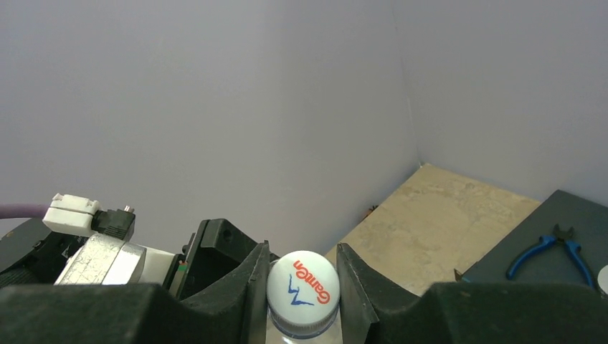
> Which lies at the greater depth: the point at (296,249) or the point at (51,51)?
the point at (296,249)
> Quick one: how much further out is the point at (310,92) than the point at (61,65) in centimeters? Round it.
22 cm
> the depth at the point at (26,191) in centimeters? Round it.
44 cm
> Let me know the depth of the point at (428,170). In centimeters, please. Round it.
88 cm
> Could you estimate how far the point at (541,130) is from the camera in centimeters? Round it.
59 cm
